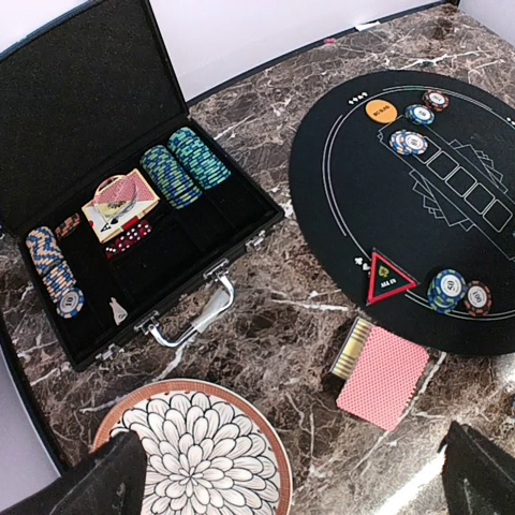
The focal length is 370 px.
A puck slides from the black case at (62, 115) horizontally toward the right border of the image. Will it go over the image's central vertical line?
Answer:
Yes.
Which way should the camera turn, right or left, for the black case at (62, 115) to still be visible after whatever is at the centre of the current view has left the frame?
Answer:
Left.
